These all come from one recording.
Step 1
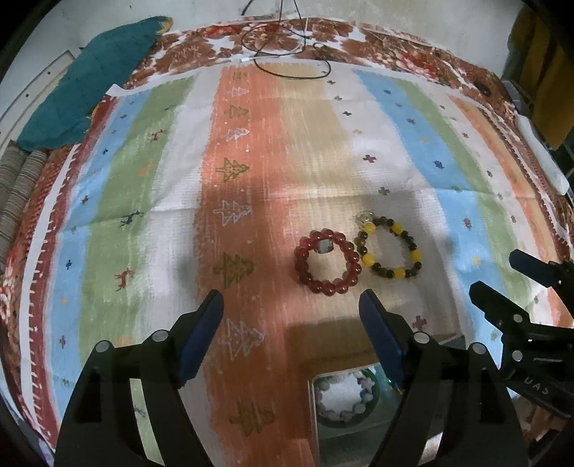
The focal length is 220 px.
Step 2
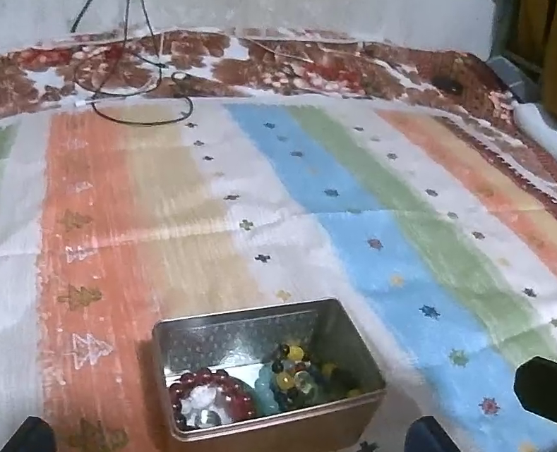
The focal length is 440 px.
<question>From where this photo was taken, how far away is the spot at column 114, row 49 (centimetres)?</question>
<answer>94.0 cm</answer>
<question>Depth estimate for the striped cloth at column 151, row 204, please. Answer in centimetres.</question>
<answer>50.5 cm</answer>
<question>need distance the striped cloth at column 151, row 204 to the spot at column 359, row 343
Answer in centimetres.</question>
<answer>31.5 cm</answer>
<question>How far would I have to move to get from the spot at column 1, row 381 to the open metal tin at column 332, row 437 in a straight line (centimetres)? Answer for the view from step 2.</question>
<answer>25.5 cm</answer>
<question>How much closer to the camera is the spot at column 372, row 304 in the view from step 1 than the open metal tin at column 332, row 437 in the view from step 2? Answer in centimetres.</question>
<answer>17.0 cm</answer>
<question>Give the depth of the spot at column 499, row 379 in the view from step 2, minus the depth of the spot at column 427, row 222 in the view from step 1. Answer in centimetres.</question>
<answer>11.3 cm</answer>
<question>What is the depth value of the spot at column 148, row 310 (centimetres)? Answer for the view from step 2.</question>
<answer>36.7 cm</answer>
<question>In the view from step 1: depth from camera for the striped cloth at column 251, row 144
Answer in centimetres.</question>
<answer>28.7 cm</answer>
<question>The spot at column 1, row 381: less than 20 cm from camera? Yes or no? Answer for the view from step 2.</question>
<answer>No</answer>
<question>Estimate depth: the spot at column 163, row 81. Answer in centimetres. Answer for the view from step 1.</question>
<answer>38.2 cm</answer>
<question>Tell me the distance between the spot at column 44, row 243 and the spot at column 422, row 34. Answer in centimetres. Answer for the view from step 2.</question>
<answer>128.8 cm</answer>
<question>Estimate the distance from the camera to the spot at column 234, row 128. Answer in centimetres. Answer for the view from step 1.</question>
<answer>29.9 cm</answer>
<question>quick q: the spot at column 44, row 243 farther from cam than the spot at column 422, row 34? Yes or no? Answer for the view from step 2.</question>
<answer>No</answer>
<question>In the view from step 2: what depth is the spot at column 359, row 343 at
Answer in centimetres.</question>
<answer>29.6 cm</answer>
